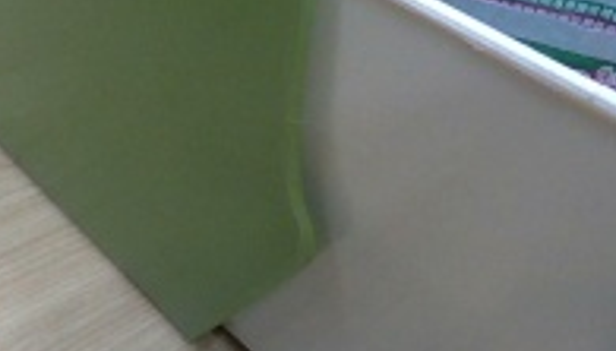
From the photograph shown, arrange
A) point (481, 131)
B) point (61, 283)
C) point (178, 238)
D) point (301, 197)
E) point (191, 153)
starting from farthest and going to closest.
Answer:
point (61, 283)
point (178, 238)
point (191, 153)
point (301, 197)
point (481, 131)

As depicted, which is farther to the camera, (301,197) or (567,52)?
(567,52)

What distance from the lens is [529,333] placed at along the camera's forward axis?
0.312ft

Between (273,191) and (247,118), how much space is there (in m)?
0.01

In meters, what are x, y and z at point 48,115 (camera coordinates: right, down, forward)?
(-0.069, -0.016, 0.176)

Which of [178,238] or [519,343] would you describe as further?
[178,238]

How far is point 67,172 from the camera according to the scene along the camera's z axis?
184mm

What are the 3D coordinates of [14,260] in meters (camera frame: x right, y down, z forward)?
(-0.084, 0.024, 0.188)

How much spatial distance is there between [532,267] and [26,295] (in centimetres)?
14.2

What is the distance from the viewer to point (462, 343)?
105 millimetres

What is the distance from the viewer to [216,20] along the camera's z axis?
0.11 metres

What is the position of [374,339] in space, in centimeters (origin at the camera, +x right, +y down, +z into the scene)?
(1.2, 3.0, 12.5)

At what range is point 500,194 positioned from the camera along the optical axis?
0.09m

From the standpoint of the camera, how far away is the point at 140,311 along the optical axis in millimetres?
184

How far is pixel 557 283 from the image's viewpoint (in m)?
0.09

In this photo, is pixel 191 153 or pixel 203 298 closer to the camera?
pixel 191 153

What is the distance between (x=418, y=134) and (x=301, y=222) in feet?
0.10

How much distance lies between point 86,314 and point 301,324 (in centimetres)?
6.7

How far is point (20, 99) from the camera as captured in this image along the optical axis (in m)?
0.18

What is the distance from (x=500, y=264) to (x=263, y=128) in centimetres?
4.4

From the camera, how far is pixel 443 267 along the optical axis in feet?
0.33

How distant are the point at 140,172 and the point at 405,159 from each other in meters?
0.08

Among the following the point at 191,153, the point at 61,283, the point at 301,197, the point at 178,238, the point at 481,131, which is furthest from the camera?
the point at 61,283
